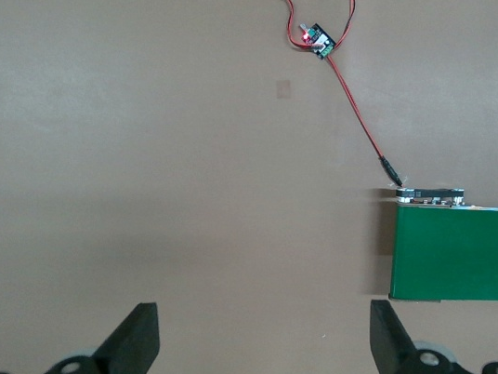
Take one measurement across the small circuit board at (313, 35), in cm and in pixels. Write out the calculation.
Actual size ≈ 6.4 cm
Edges: (303, 24), (329, 52)
Size in pixels = √((329 − 303)² + (52 − 24)²) = 38 px
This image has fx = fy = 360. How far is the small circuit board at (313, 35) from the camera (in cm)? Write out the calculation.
Depth = focal length × actual size / size in pixels = 360 × 6.4 / 38 = 60.6 cm
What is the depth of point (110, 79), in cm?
58.4
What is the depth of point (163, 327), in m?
0.625
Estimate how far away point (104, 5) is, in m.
0.573
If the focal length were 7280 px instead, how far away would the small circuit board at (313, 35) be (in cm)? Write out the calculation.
Depth = focal length × actual size / size in pixels = 7280 × 6.4 / 38 = 1226.1 cm
